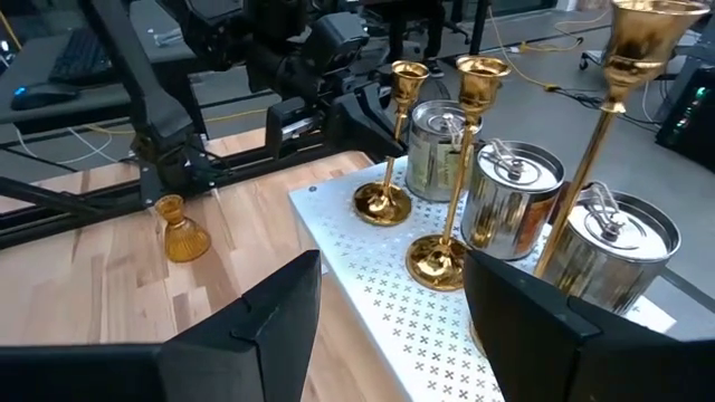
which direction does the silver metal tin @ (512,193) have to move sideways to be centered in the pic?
Left
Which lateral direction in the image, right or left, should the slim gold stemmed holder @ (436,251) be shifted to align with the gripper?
Left
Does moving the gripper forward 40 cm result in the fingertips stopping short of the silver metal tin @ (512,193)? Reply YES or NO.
NO
